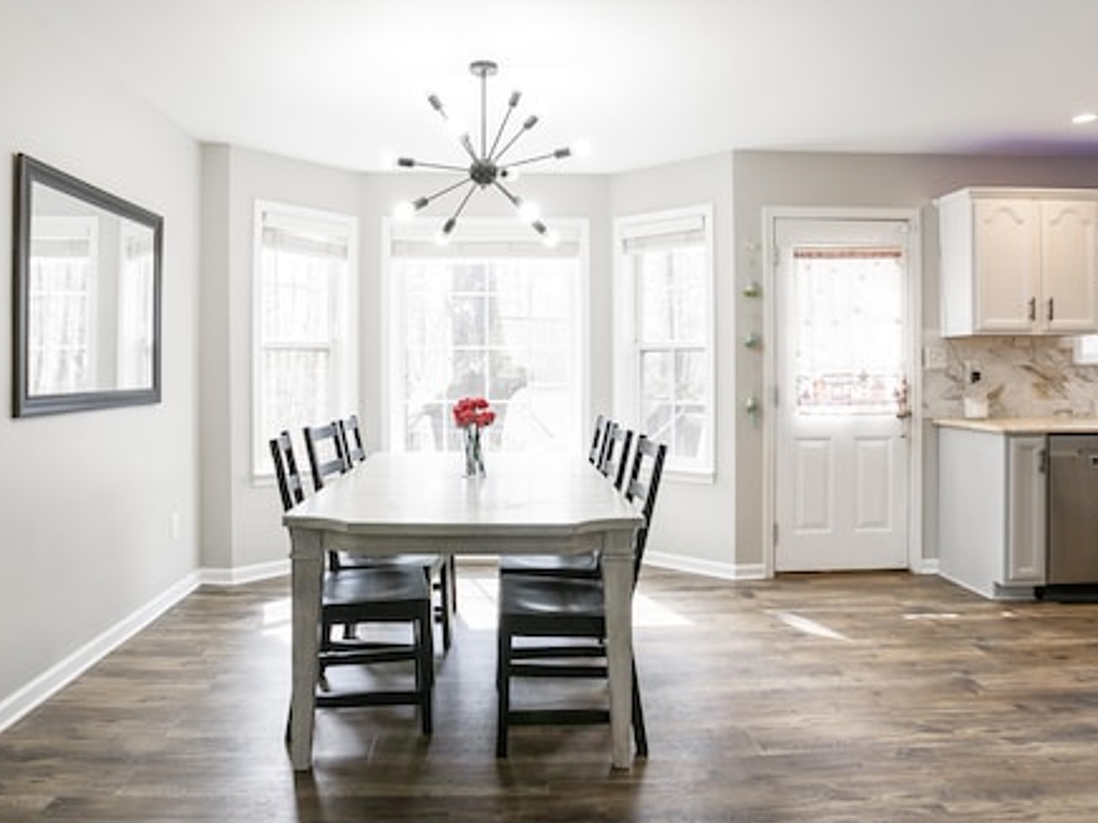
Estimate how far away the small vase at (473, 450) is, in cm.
321.9
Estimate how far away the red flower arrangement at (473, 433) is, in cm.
318.4
